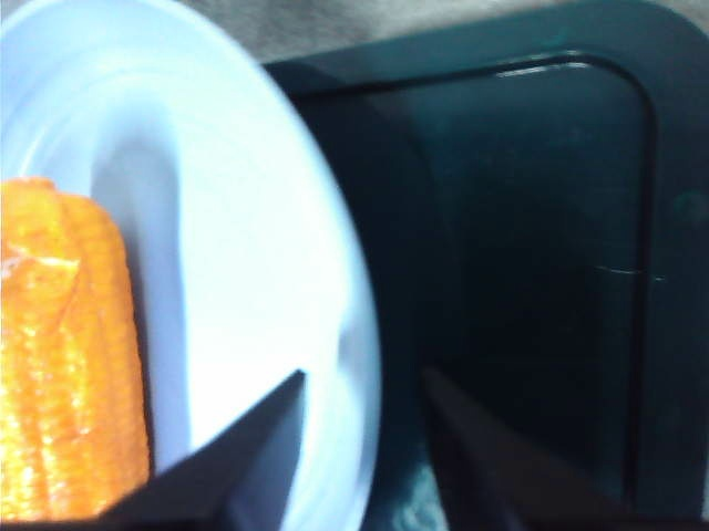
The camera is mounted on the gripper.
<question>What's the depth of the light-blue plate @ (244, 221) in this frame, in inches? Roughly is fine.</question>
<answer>6</answer>
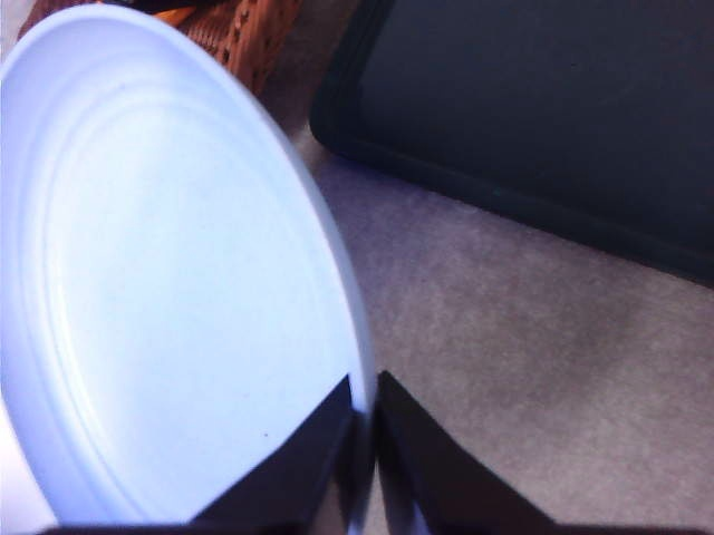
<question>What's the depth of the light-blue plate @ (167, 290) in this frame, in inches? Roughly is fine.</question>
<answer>7</answer>
